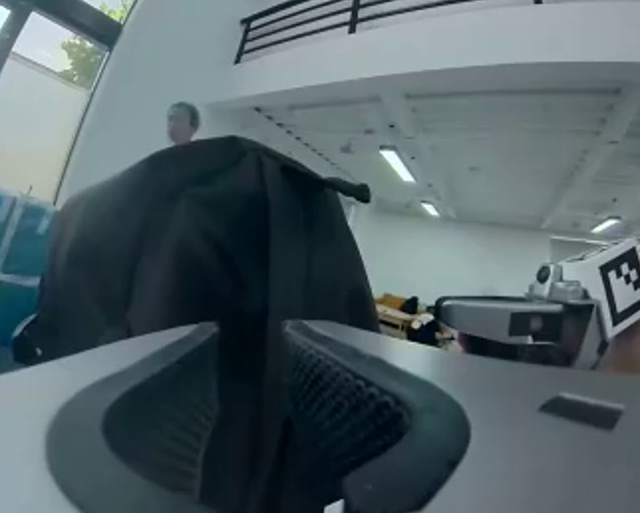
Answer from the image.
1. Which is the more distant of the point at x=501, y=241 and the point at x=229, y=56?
the point at x=501, y=241
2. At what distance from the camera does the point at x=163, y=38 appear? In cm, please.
219 cm
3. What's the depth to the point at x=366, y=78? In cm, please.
203 cm
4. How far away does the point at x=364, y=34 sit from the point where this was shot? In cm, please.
204 cm
